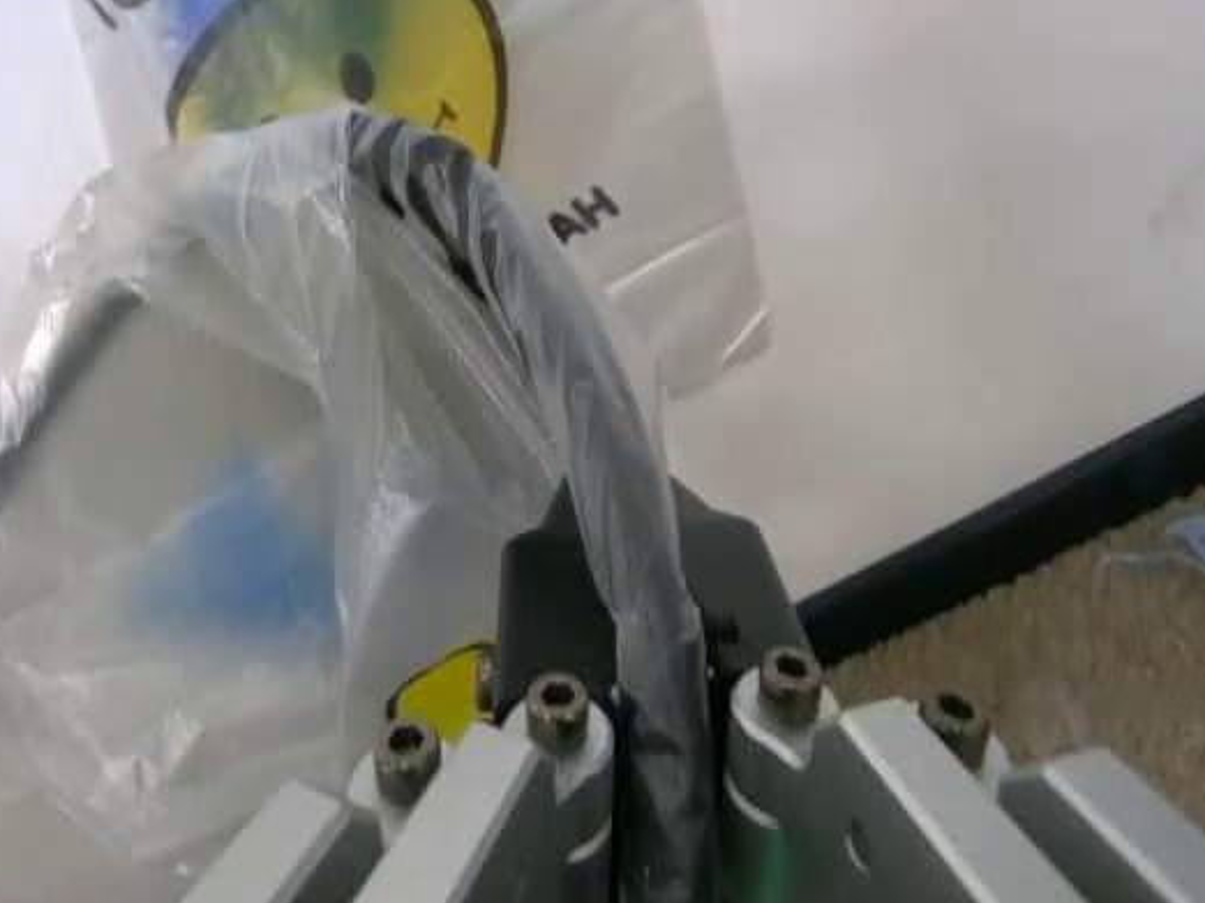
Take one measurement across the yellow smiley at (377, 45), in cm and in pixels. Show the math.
Real size ≈ 12.1 cm
Opposite edges: (205, 32), (501, 55)
Apparent size = √((501 - 205)² + (55 - 32)²) = 297 px
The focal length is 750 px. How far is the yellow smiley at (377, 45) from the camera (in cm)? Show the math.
Depth = focal length · real size / apparent size = 750 · 12.1 / 297 = 30.6 cm
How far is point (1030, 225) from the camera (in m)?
0.382
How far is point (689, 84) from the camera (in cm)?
34.2
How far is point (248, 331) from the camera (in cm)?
17.0
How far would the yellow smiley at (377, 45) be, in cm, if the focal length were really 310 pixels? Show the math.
Depth = focal length · real size / apparent size = 310 · 12.1 / 297 = 12.6 cm
